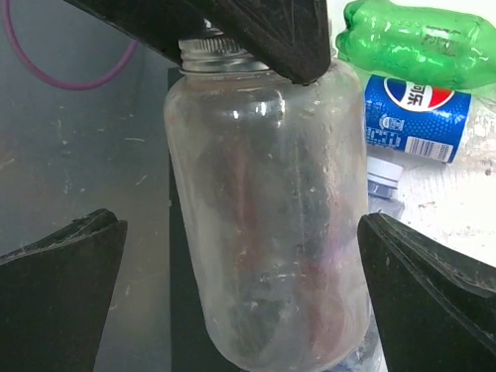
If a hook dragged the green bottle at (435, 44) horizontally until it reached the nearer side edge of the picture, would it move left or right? right
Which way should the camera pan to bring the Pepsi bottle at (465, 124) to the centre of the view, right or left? right
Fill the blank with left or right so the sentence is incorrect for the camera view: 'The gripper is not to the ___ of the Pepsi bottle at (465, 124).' left
